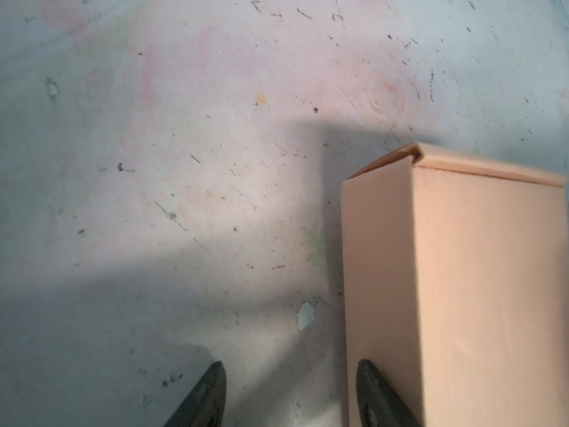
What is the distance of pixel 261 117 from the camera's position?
5.15 inches

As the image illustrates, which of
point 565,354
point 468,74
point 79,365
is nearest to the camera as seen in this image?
point 79,365

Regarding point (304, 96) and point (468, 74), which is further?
point (468, 74)

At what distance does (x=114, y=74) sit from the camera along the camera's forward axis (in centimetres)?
11.1

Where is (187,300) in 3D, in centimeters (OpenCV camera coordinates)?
(-4.0, 3.4, 9.8)

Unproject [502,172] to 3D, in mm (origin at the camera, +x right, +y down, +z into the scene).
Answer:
(93, -16, 101)

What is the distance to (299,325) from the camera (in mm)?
111

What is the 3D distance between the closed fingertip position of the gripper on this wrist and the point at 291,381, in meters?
0.020

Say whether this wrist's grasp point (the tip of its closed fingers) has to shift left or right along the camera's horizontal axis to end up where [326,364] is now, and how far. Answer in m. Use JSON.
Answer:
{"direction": "right", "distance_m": 0.019}

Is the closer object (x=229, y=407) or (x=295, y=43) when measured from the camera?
(x=229, y=407)

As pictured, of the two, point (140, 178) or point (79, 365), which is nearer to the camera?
point (79, 365)

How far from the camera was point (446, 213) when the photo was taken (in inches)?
3.44

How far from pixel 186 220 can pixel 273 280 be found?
46mm

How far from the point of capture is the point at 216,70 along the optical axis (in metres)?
0.128

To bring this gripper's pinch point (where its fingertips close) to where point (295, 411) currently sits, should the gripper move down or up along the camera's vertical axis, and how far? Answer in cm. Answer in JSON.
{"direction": "down", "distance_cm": 2.5}

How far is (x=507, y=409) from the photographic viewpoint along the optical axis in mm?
85

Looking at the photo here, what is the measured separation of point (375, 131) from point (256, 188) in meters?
0.090

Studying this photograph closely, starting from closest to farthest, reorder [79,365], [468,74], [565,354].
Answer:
[79,365], [565,354], [468,74]

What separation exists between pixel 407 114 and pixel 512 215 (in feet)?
0.322

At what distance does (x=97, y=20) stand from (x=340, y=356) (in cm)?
18.2

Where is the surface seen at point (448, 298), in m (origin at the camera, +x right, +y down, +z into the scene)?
(0.059, 0.028, 0.082)

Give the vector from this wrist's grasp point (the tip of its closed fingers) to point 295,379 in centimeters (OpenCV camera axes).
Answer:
(0.4, 1.3, 1.5)

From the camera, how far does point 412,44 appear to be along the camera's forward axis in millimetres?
193

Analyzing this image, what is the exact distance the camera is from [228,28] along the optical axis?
137 mm

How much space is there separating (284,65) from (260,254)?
103 mm

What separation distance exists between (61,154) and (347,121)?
140 mm

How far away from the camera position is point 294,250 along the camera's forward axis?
119 millimetres
